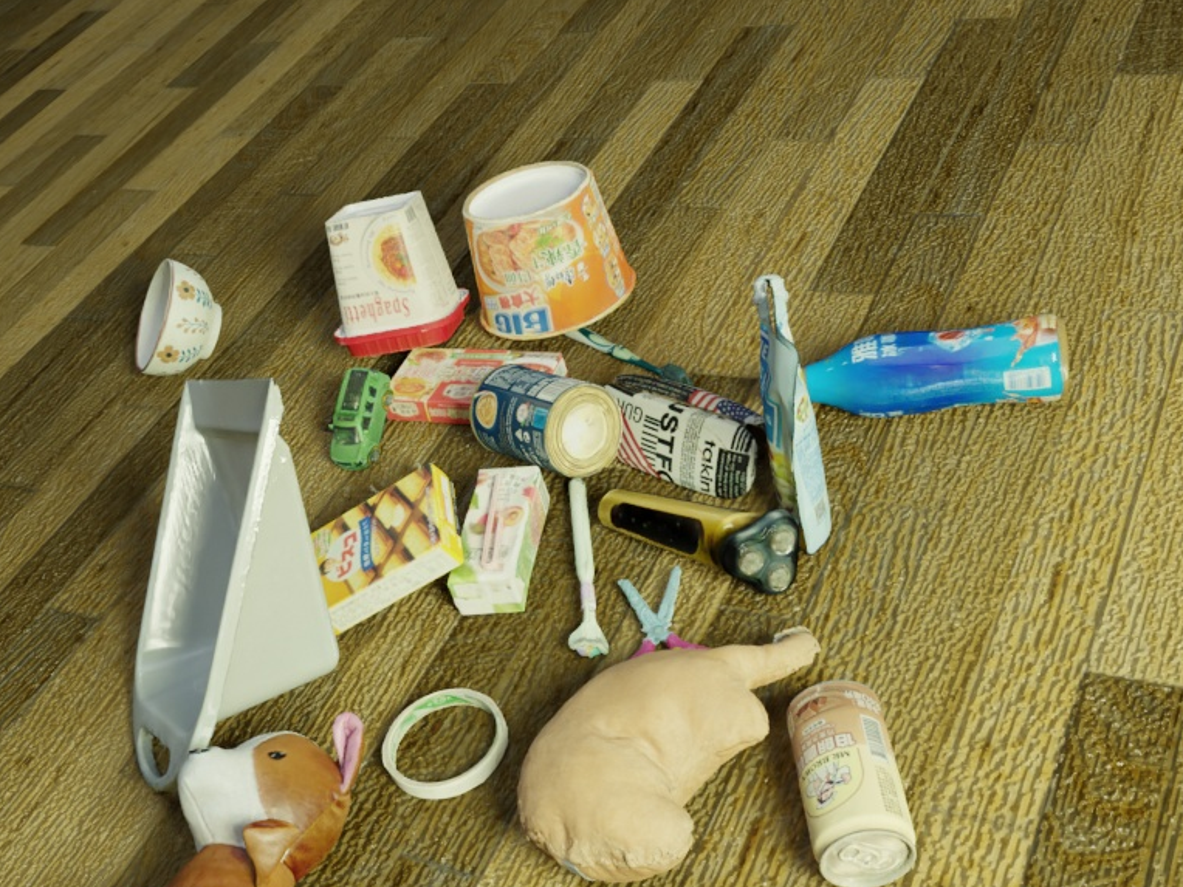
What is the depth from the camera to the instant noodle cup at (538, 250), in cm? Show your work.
Edges: (531, 164), (560, 335)
Physical size across the line of sight: about 15.8 cm
Size in pixels = sqrt((560 - 531)^2 + (335 - 164)^2) = 173 px
Focal length: about 1420 px
Distance from the camera = focal length * physical size / size in pixels = 1420 * 15.8 / 173 = 129.7 cm
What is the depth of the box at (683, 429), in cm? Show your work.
Edges: (606, 388), (762, 445)
Physical size across the line of sight: about 13.1 cm
Size in pixels = sqrt((762 - 606)^2 + (445 - 388)^2) = 166 px
Distance from the camera = focal length * physical size / size in pixels = 1420 * 13.1 / 166 = 112.1 cm
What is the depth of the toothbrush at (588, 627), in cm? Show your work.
Edges: (584, 481), (584, 657)
Physical size across the line of sight: about 13.2 cm
Size in pixels = 657 - 481 = 176 px
Distance from the camera = focal length * physical size / size in pixels = 1420 * 13.2 / 176 = 106.5 cm
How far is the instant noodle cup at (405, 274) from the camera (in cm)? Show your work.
Edges: (397, 194), (397, 352)
Physical size across the line of sight: about 14.5 cm
Size in pixels = 352 - 194 = 158 px
Distance from the camera = focal length * physical size / size in pixels = 1420 * 14.5 / 158 = 130.3 cm
